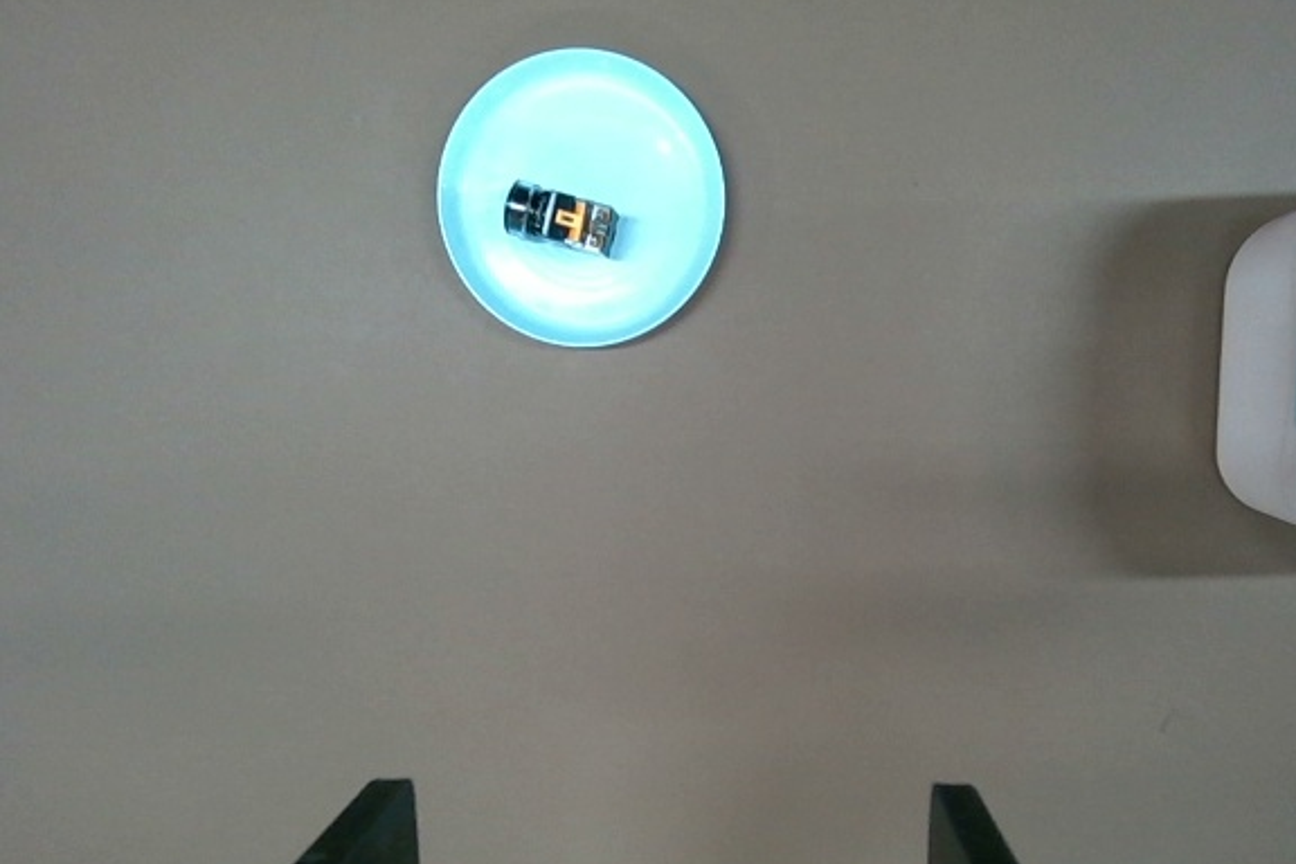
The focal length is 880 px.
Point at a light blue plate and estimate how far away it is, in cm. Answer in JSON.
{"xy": [581, 122], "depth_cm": 56.5}
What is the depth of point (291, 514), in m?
0.608
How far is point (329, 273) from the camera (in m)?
0.584
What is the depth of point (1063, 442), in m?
0.599
